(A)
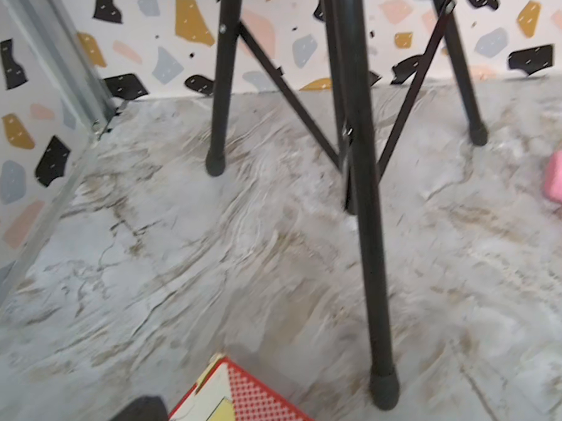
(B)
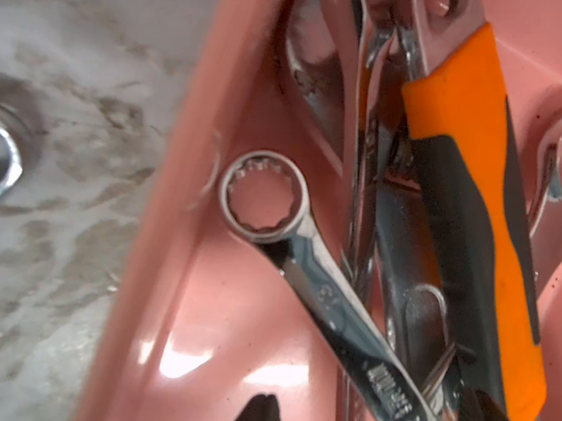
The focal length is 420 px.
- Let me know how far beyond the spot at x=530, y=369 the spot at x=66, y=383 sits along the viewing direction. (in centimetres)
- 5 centimeters
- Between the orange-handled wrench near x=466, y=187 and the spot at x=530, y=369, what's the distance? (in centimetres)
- 5 centimeters
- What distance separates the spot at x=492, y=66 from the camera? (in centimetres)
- 9 centimeters
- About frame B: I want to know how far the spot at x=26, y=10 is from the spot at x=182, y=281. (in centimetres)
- 8 centimeters
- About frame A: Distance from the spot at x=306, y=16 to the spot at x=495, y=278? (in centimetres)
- 31 centimeters
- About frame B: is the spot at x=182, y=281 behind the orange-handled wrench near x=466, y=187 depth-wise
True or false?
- true
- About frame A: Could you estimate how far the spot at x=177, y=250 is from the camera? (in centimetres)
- 37 centimeters
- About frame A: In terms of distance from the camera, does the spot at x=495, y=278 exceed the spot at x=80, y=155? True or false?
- false
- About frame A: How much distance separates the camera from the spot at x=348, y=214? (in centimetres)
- 35 centimeters
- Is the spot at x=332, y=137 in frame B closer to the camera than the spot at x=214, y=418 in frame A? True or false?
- true
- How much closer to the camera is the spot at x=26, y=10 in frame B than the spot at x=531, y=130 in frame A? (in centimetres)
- 25 centimeters
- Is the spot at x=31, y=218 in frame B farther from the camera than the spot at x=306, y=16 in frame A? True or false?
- false
